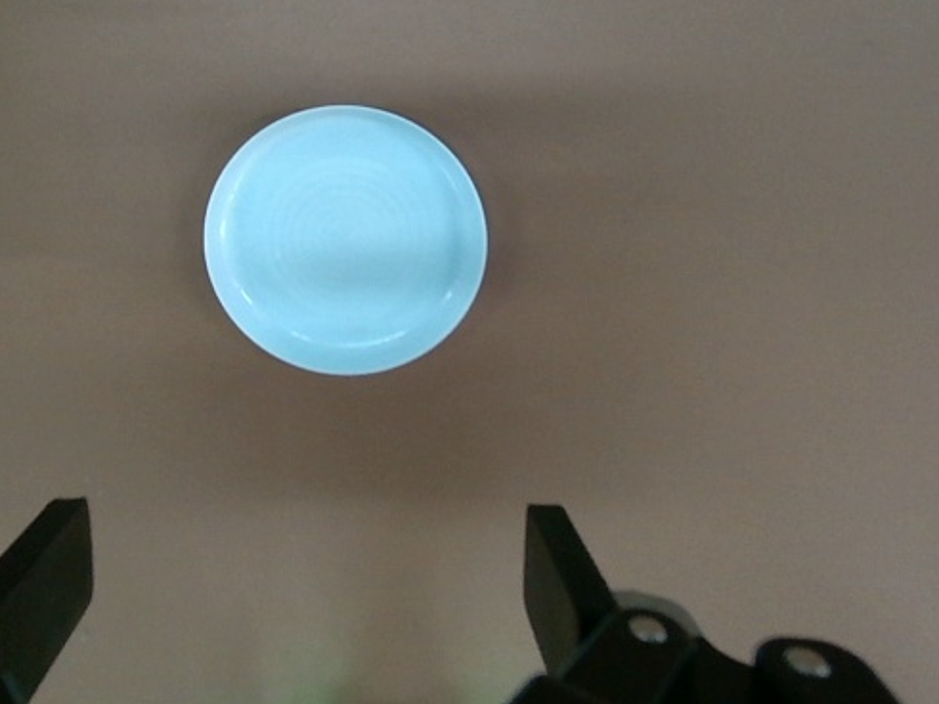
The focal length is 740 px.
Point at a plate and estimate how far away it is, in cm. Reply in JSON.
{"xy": [345, 236], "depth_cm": 49.9}
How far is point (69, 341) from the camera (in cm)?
53.4
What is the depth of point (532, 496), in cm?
56.7
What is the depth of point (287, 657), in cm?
62.7
